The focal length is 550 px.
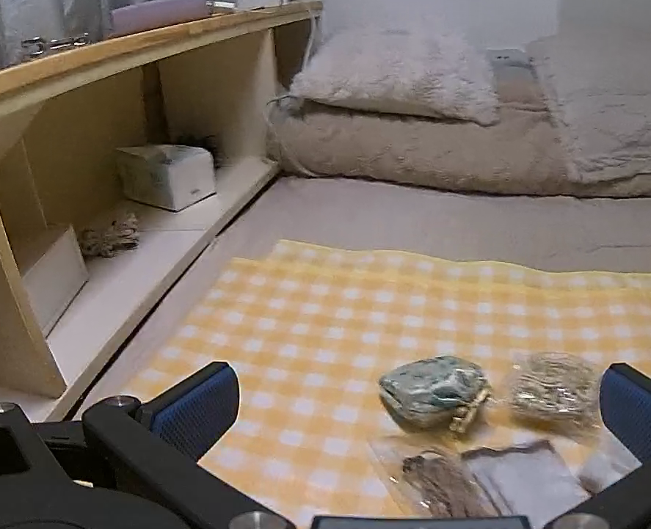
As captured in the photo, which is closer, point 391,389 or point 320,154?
point 391,389

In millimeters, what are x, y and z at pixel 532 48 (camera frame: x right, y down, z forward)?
(430, -462, 1044)

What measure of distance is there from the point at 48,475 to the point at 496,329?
547 millimetres

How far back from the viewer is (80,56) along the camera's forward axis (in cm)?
45.7

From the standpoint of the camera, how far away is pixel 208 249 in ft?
2.445

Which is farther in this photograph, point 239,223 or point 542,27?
point 542,27

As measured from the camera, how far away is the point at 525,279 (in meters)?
0.639

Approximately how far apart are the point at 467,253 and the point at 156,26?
1.754ft

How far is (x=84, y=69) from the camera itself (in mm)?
472

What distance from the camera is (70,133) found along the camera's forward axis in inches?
30.13

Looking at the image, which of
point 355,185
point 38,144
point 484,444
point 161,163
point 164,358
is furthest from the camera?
point 355,185

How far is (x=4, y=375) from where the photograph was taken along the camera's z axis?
46.8 cm

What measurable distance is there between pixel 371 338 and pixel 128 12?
1.804 ft

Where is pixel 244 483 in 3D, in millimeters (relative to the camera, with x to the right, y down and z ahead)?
(-67, 168, 398)

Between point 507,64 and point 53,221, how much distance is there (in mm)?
915

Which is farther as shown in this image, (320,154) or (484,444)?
(320,154)

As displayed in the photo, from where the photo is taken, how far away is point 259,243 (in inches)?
30.10

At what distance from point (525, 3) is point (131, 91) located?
0.865 m

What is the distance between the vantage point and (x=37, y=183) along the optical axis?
2.265 feet

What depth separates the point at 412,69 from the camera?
0.919m

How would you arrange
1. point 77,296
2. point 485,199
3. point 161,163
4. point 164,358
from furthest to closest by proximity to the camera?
point 485,199, point 161,163, point 77,296, point 164,358

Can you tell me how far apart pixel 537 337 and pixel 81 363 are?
47.1 centimetres

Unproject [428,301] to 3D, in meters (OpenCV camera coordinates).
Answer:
(0.117, 0.042, 0.619)
